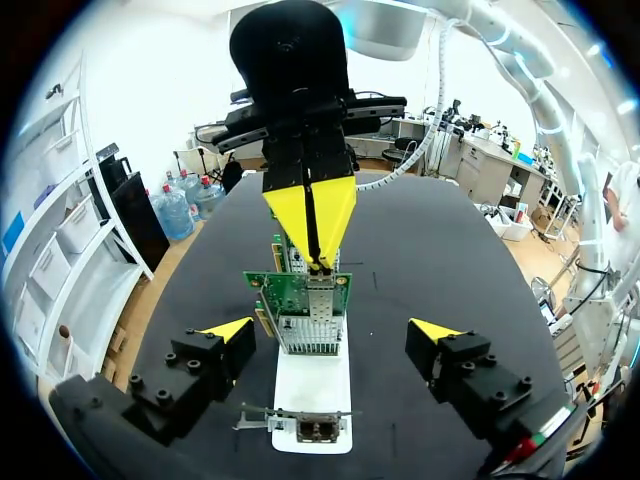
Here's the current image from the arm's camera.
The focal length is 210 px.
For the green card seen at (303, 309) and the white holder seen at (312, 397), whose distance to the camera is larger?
The white holder

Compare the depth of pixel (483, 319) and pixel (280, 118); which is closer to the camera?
Pixel (280, 118)

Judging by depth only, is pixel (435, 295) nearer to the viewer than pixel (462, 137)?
Yes

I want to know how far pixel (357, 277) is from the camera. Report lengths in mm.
About 311 millimetres

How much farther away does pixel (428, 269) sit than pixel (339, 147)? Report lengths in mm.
About 216 millimetres

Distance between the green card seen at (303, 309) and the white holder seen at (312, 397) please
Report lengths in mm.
About 119 millimetres

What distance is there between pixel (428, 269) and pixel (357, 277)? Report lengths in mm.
About 124 millimetres

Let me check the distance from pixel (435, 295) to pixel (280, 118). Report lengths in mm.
About 300 millimetres

